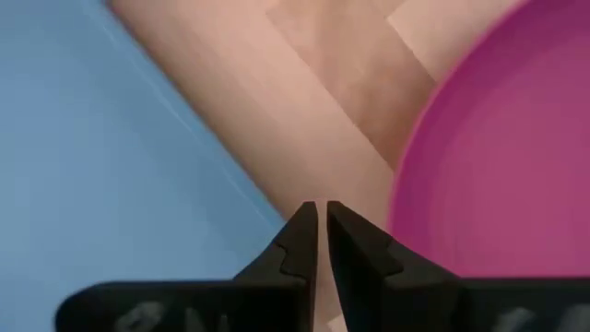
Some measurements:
Prompt: Let me check the distance from the point at (61, 284) to the point at (572, 96).
(A) 154.4cm (B) 35.4cm (C) 73.9cm
Response: (B) 35.4cm

Prompt: Is the distance from the camera to the point at (477, 37) greater than the distance to the point at (61, 284)?
(A) Yes (B) No
Response: (B) No

Prompt: Who's farther from the camera here, the point at (75, 290) or the point at (572, 96)?
(A) the point at (75, 290) (B) the point at (572, 96)
Response: (A) the point at (75, 290)

Prompt: Who's closer to the camera, the point at (117, 244) or the point at (560, 149)?
(A) the point at (560, 149) (B) the point at (117, 244)
Response: (A) the point at (560, 149)

Prompt: What distance is the point at (292, 91) from the camera at?
(A) 27.6cm (B) 18.4cm
Response: (B) 18.4cm

Prompt: Please give distance of the point at (560, 149) from the point at (75, 290).
(A) 245.1cm (B) 64.9cm (C) 126.1cm (D) 33.4cm
Response: (D) 33.4cm

